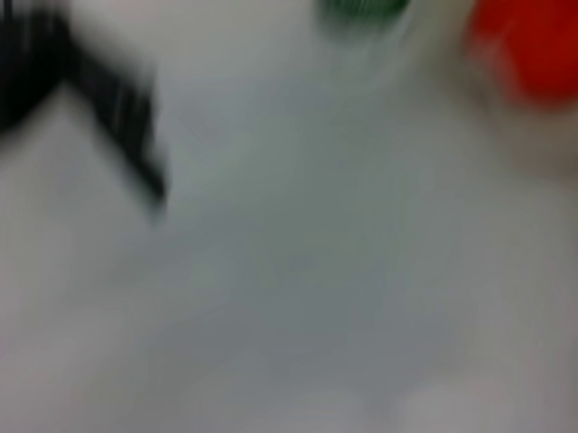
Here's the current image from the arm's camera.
Q1. The point at <138, 314> closer than 500 millimeters to the lens?
A1. Yes

Q2. Work out how far the point at <245, 383> is from the camera's viewpoint.
A2. Roughly 292 millimeters

Q3. What's the range from the camera to the point at <525, 24>?
A3. Roughly 300 millimeters

Q4. What's the as-the-crow-flies distance from the point at <431, 269> to the point at <525, 24>?
A4. Roughly 143 millimeters

Q5. i need the depth for the point at <330, 334>
A5. Roughly 299 millimeters

Q6. From the viewpoint of this shot, is the point at <431, 269> under 100 millimeters away?
A6. No

Q7. Please report the distance between the lens and the point at <442, 123>.
A7. Roughly 350 millimeters

